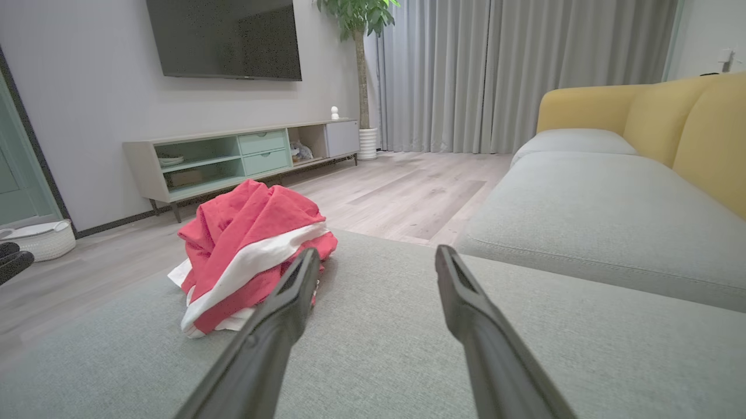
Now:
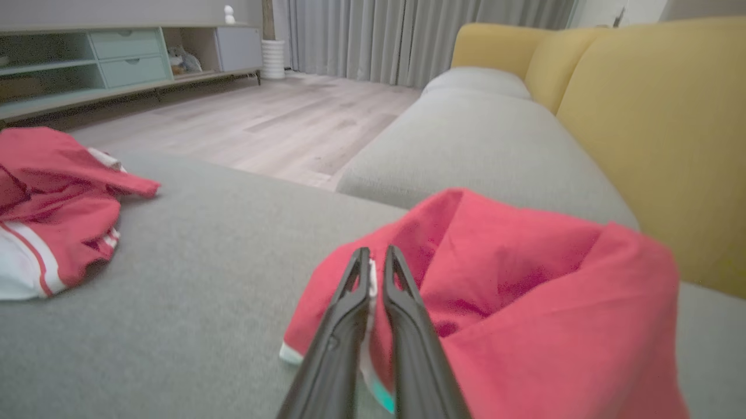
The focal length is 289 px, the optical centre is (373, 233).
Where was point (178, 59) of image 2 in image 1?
[296, 150]
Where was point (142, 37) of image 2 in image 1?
[273, 136]
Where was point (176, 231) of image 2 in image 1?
[354, 284]
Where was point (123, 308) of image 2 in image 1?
[336, 341]
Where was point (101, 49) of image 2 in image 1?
[245, 147]
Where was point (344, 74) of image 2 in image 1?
[428, 149]
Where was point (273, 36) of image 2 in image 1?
[367, 125]
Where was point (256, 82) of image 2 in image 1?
[354, 163]
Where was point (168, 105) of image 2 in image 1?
[286, 186]
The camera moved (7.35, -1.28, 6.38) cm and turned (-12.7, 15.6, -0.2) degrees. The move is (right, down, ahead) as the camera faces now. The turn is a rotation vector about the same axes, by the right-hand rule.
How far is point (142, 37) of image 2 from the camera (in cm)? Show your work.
In image 1: (273, 136)
Lens distortion: too large to triangulate
Estimated depth ≈ 167.9 cm
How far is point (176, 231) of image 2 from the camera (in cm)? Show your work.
In image 1: (354, 284)
Lens distortion: small
Without the rotation = (354, 284) rotated by (12.7, -15.6, 0.2) degrees = (272, 220)
Shift in x = 272 - 176 = 96 px
Pixels from centre = 272 - 373 = -101 px
Depth = (focal length * move right - pixels from centre * move ahead) / shift = (289 * 7.35 - (-101) * 6.38) / 96 = (2124.15 - (-644.38)) / 96 = 2768.53 / 96 = 28.8 cm
